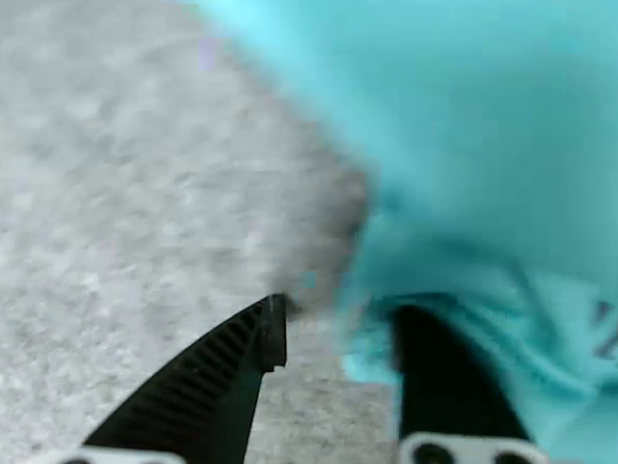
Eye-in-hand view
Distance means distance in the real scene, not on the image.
Prompt: how far the point at 179,408 from the point at 215,430
Roughly is fine.
Response: 9 millimetres

Prompt: Compare the point at 319,299 with the point at 73,455: which one is closer to the camera?
Response: the point at 73,455

Prompt: nearer the camera? the point at 179,408 or the point at 94,419
Response: the point at 179,408

Prompt: I need to know if the point at 142,462 is closer than 50 millimetres to the camera. Write 1 for yes and 0 for no.
Response: 0

Prompt: What's the range from the camera to the point at 215,430? Roughly is fine.
Response: 84 millimetres

Prompt: Calculate the distance from the point at 142,462 to the point at 319,299. Roughly is fine.
Response: 65 millimetres

Prompt: What's the z-distance of the point at 418,377 from the camera? Roughly is fine.
Response: 94 millimetres

